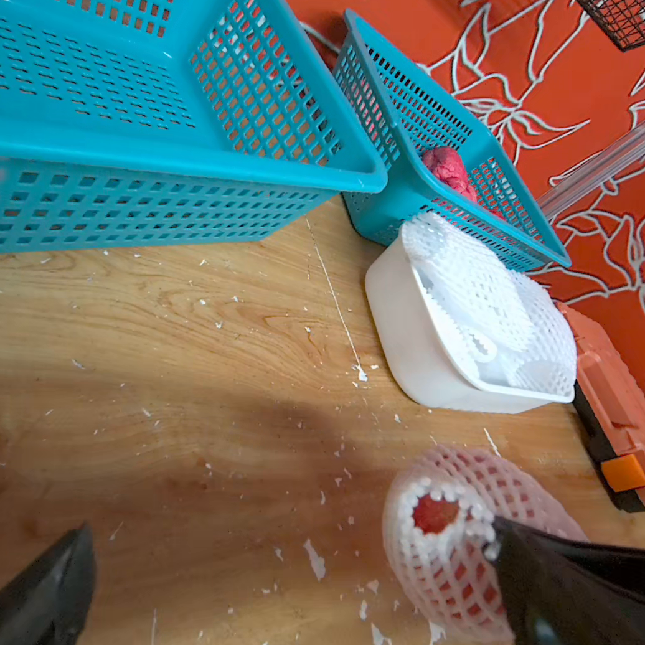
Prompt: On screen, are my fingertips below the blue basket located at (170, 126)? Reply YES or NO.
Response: YES

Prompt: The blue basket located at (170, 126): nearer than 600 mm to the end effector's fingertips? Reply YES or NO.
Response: YES

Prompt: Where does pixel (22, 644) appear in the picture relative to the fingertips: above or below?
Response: below

